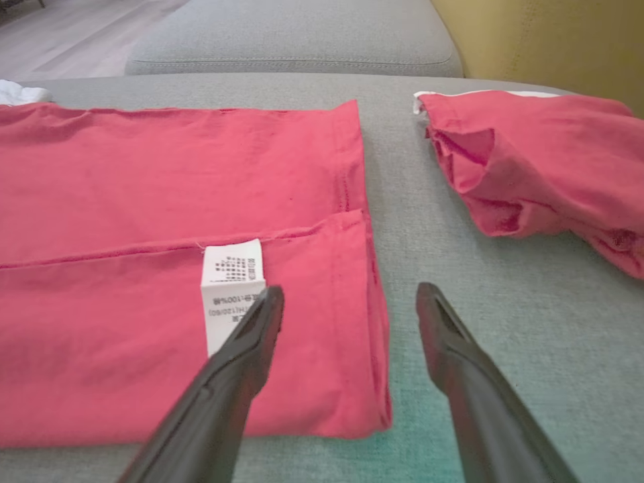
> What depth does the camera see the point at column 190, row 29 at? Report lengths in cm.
55.0 centimeters
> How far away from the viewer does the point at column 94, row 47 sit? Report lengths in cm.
167.4 centimeters
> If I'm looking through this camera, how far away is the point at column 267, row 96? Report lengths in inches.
11.9 inches
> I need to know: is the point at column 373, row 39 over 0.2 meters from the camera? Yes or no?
yes
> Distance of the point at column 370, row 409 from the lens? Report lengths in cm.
10.8 centimeters
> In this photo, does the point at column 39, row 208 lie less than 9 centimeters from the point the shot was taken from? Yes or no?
no
